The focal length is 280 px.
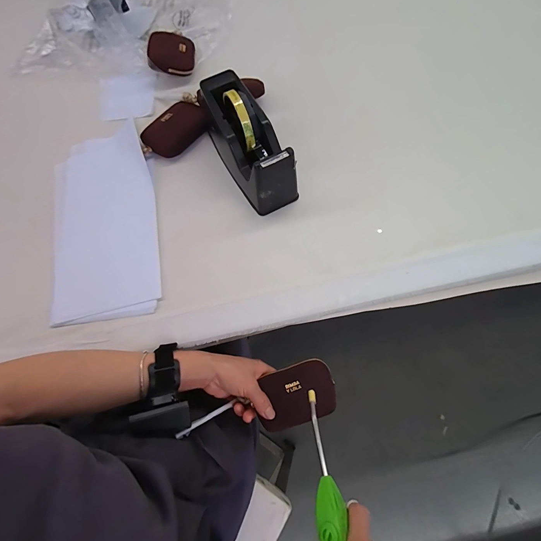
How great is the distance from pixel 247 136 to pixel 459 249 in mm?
331

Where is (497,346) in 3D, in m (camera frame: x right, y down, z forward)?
(0.818, 0.275, 1.030)

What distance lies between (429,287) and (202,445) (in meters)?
0.361

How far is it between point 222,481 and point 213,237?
320 millimetres

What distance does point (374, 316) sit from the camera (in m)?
1.019

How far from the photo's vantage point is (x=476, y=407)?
98.3cm

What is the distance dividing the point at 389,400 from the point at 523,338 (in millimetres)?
518

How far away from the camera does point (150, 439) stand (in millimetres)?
343

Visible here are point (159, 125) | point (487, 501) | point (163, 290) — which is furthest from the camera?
point (487, 501)

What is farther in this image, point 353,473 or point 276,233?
point 353,473

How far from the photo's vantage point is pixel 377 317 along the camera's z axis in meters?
1.017

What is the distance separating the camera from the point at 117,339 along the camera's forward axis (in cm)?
37.6

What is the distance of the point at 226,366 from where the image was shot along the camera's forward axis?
37.2cm

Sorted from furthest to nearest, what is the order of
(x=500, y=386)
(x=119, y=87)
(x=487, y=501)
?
(x=500, y=386) → (x=487, y=501) → (x=119, y=87)

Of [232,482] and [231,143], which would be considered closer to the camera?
[232,482]

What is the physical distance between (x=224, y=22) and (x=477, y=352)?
4.125 feet

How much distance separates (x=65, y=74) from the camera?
1.837 ft

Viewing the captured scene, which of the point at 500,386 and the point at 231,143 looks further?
the point at 500,386

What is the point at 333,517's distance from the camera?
260 millimetres

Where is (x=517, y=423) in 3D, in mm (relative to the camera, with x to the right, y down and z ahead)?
(816, 506, 942)

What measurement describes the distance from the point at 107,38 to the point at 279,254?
56.4cm

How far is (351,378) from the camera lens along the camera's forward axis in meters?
1.008

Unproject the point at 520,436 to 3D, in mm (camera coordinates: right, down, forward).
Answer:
(808, 537, 921)
